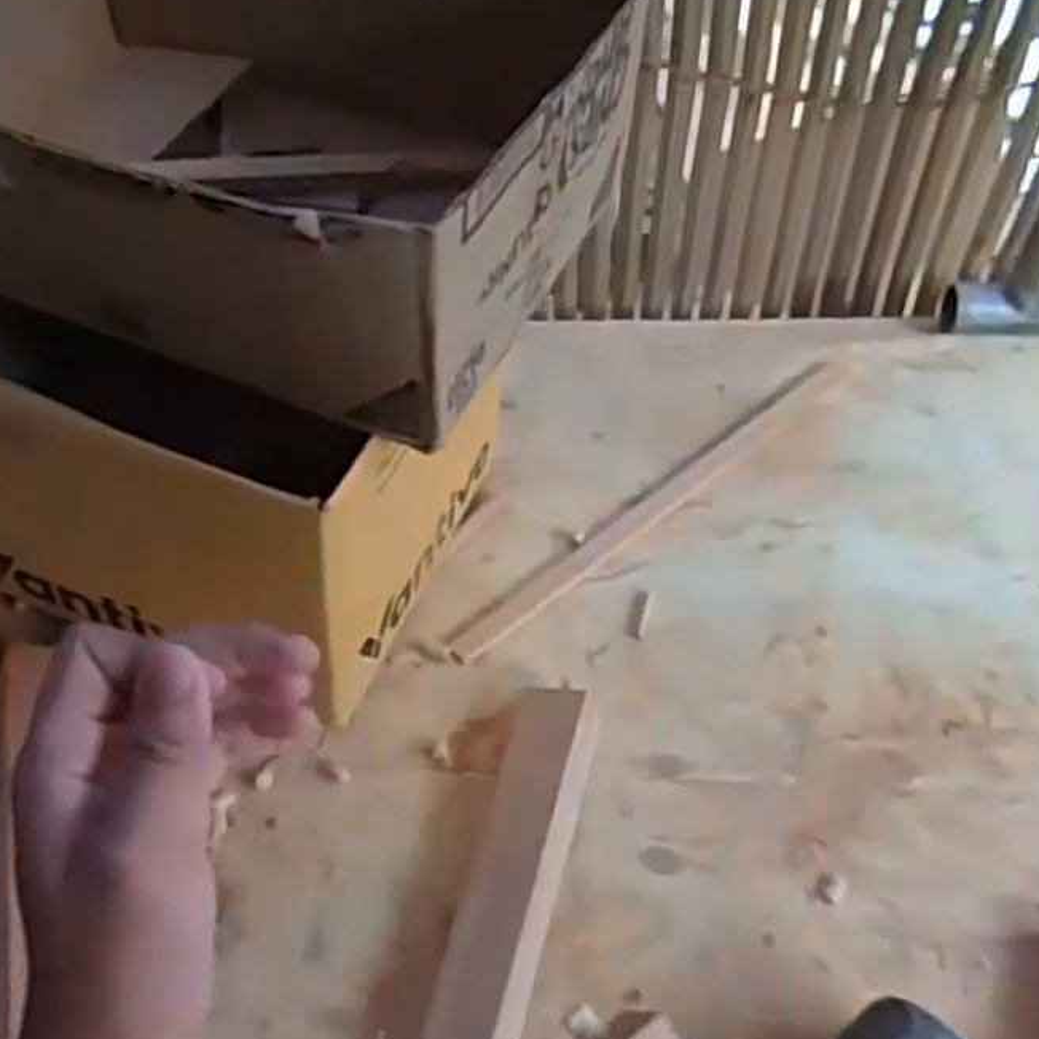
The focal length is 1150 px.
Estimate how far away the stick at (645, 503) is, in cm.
86.9
